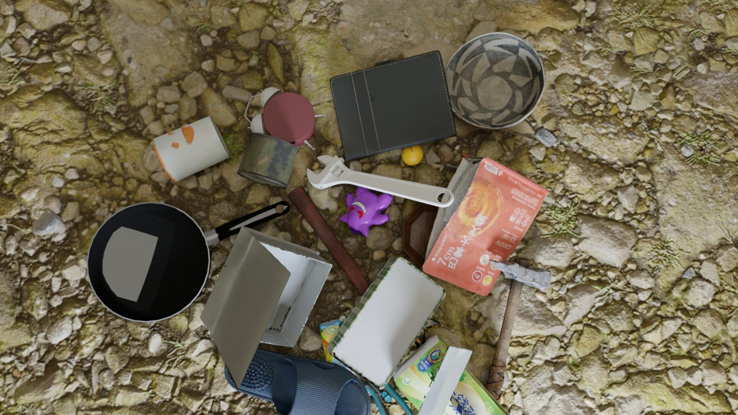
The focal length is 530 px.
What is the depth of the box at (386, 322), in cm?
90.2
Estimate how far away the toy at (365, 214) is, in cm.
94.7
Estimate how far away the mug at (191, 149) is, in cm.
92.4
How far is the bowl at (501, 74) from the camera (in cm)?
97.3
